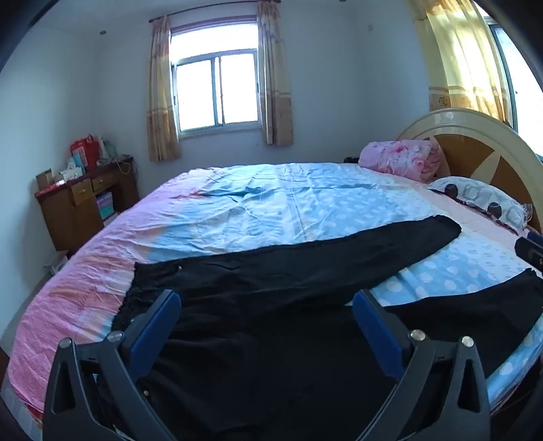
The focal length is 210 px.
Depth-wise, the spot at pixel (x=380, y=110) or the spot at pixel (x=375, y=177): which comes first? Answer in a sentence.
It looks like the spot at pixel (x=375, y=177) is nearer.

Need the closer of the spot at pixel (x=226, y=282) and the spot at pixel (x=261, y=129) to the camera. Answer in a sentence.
That's the spot at pixel (x=226, y=282).

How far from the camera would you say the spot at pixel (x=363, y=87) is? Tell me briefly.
Around 1.85m.

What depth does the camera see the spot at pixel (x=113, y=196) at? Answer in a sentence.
Its depth is about 1.79m.

